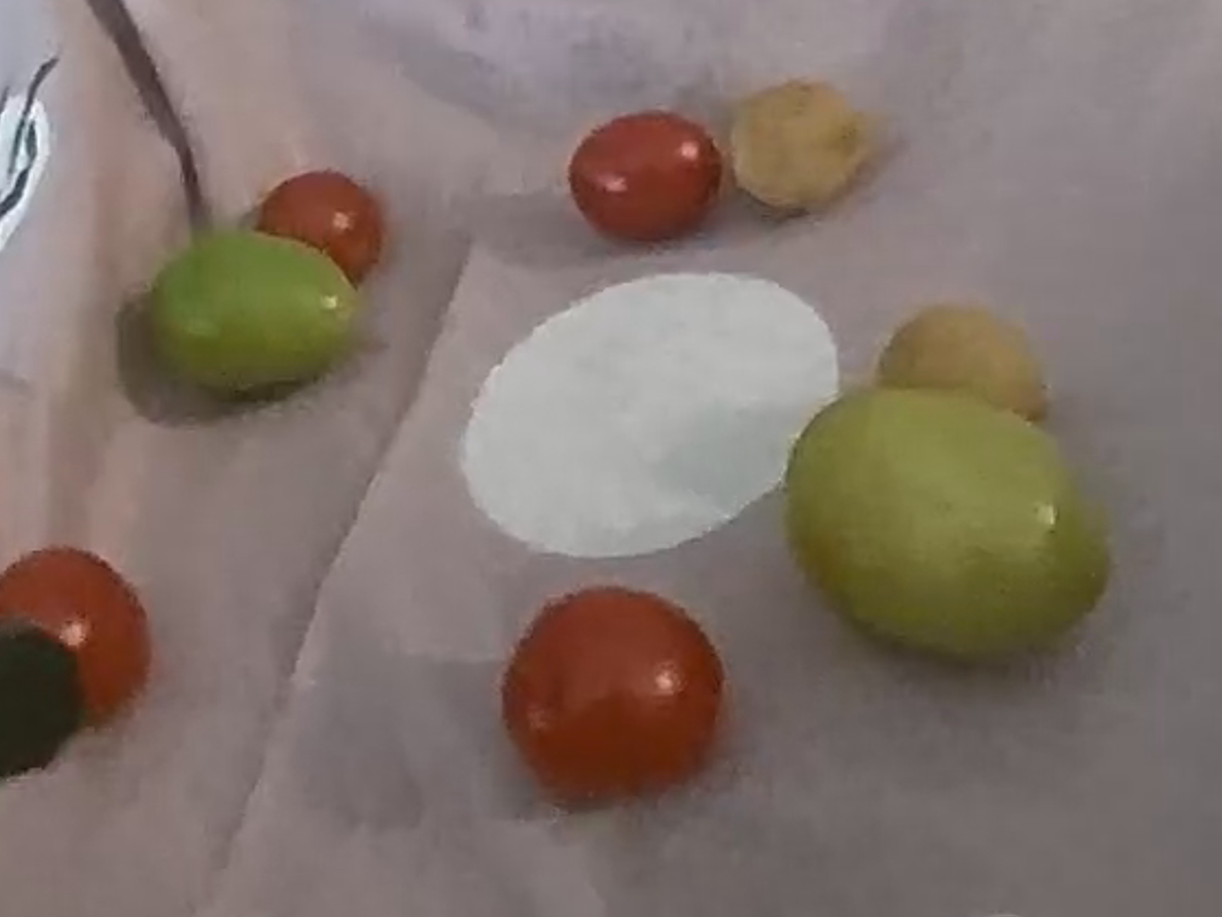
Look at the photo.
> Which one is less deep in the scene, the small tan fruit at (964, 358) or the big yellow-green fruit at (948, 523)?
The big yellow-green fruit, it seems.
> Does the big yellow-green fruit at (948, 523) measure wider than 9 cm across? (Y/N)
N.
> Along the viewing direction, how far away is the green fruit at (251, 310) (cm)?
About 25.2 cm.
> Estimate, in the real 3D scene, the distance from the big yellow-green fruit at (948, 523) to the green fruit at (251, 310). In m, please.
About 0.151 m.
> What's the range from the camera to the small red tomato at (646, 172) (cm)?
Estimated at 25.4 cm.
